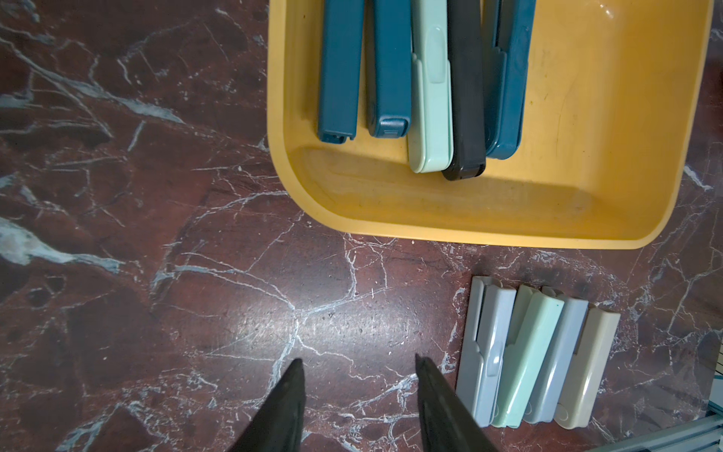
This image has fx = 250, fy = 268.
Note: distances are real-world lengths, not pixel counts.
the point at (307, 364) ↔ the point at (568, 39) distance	39.5 cm
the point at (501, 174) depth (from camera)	25.5 cm
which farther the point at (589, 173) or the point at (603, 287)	The point at (603, 287)
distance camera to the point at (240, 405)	21.0 cm
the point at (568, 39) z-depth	26.1 cm
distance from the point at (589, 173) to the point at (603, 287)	14.9 cm
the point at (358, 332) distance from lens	23.3 cm
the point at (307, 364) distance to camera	22.2 cm
